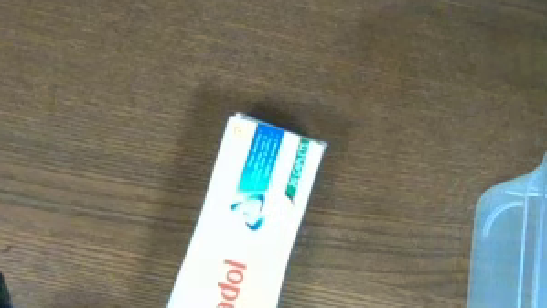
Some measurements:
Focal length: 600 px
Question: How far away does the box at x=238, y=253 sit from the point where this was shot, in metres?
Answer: Seen from the camera, the box at x=238, y=253 lies at a depth of 0.288 metres.

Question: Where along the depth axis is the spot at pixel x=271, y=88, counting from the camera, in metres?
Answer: The spot at pixel x=271, y=88 has a depth from the camera of 0.335 metres.

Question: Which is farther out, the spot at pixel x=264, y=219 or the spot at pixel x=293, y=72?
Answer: As for the spot at pixel x=264, y=219 and the spot at pixel x=293, y=72, the farther away is the spot at pixel x=293, y=72.

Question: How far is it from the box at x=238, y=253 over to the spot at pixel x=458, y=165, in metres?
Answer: The spot at pixel x=458, y=165 lies at a distance from the box at x=238, y=253 of about 0.137 metres.

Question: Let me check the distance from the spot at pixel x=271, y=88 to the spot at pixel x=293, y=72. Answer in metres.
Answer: In the real scene, the spot at pixel x=271, y=88 and the spot at pixel x=293, y=72 are separated by 0.016 metres, point to point.

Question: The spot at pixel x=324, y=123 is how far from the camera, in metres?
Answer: In this image, the depth of the spot at pixel x=324, y=123 is roughly 0.334 metres.

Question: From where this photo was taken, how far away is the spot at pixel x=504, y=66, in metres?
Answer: The depth at the spot at pixel x=504, y=66 is 0.349 metres.

